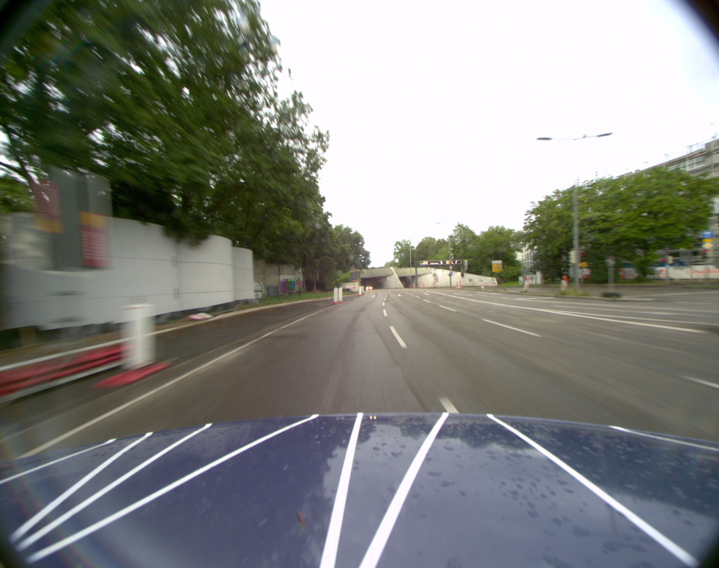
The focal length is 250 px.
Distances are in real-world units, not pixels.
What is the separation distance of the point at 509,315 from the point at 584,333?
3867 mm

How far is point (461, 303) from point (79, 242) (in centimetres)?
1707

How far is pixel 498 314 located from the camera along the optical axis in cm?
1134

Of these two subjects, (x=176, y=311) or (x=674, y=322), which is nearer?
(x=674, y=322)

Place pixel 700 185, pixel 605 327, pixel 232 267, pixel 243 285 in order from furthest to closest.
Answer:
1. pixel 700 185
2. pixel 243 285
3. pixel 232 267
4. pixel 605 327

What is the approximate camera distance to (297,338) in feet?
25.9

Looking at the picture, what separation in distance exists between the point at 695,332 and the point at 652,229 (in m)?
34.9

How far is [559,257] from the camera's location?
133 feet

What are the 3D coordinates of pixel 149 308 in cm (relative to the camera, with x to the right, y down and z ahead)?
(-867, 90, 1036)

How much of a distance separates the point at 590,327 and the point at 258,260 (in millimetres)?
25511

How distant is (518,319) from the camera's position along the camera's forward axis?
9.84 metres

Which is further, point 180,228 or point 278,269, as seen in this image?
point 278,269

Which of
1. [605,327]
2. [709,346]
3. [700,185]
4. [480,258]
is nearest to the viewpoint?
[709,346]

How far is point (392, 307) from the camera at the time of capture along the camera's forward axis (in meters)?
16.4

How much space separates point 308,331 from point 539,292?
2248cm

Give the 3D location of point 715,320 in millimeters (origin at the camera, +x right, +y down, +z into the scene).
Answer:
(11599, 1092, 8261)

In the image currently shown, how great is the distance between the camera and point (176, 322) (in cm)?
1116

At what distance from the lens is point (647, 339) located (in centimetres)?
611

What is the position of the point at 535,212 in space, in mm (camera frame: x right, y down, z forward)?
(26353, -11145, 38164)

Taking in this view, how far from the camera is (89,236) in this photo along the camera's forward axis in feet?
13.6

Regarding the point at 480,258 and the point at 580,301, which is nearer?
the point at 580,301

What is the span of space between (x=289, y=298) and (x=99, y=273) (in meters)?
19.6

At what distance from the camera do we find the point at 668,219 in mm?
27388
